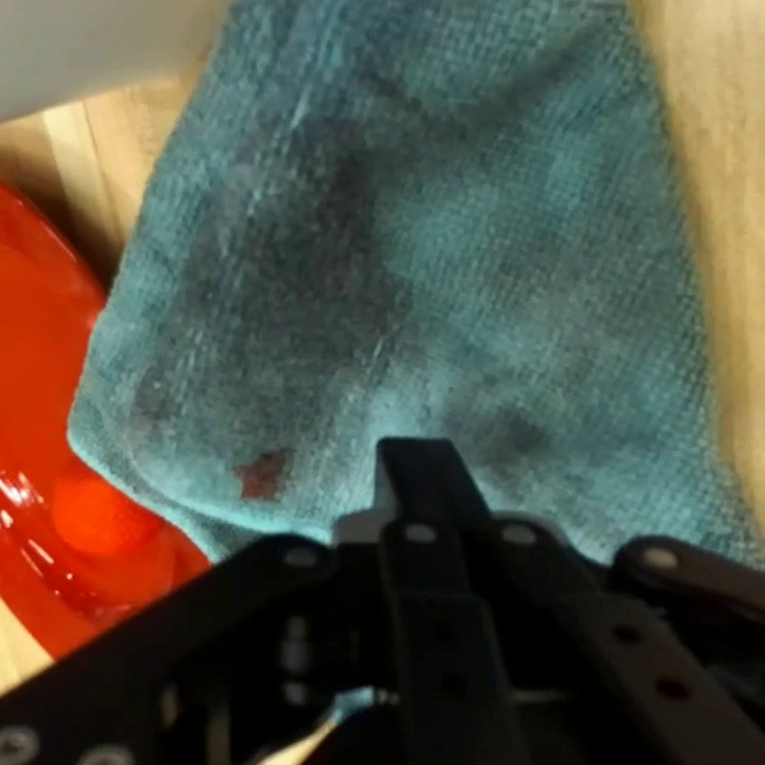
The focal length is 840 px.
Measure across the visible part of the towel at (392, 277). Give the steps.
Real size: about 12.7 cm
Edges: (118, 274), (696, 282)
Size in pixels = sqrt((696 - 118)^2 + (282 - 274)^2) = 578 px
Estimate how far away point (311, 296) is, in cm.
16.9
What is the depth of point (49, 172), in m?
0.309
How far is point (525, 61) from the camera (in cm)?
14.5
